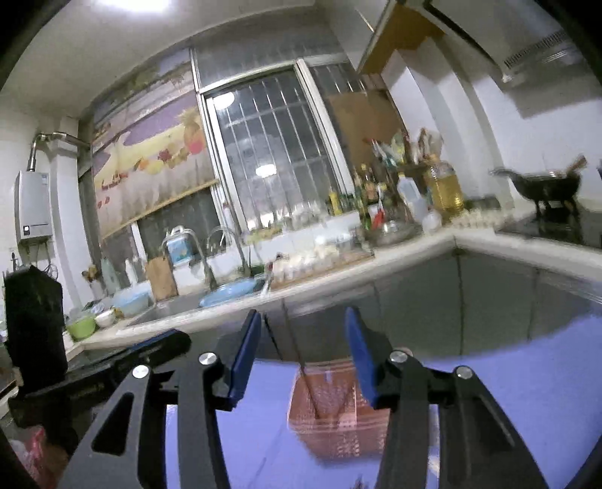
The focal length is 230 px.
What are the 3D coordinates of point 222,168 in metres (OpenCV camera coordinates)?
(-0.504, -0.557, 1.309)

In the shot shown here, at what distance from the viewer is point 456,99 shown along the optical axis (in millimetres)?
793

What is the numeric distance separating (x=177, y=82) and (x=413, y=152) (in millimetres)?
1671

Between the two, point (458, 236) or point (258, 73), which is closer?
point (458, 236)

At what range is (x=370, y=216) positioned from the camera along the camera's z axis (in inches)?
47.31

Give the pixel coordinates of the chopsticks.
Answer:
(301, 361)

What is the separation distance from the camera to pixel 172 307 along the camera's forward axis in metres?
1.033

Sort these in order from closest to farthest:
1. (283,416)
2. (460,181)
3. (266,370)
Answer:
(283,416) < (266,370) < (460,181)

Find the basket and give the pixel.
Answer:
(335, 418)

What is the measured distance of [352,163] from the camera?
128.4 cm

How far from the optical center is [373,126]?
1250 millimetres

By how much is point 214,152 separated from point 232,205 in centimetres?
36.9

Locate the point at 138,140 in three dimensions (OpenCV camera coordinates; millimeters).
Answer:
(-1166, -829, 1173)

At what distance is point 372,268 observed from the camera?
2.422ft

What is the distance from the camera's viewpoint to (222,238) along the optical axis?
132.5 cm

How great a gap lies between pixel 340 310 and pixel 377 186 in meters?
0.800

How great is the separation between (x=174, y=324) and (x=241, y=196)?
937 mm

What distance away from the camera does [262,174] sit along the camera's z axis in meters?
1.425

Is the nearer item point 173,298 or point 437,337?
point 437,337
